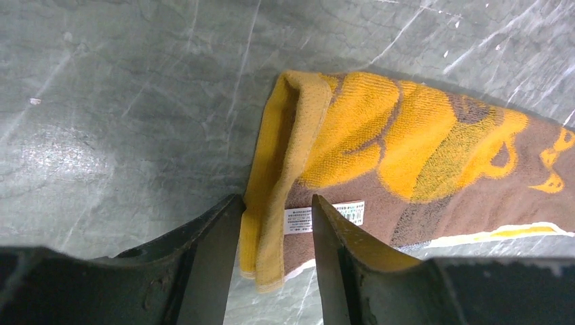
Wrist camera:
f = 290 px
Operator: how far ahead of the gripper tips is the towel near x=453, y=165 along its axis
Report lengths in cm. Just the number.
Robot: 5.3
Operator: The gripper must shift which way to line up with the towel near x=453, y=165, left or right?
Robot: right
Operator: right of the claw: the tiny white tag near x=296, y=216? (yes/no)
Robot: yes
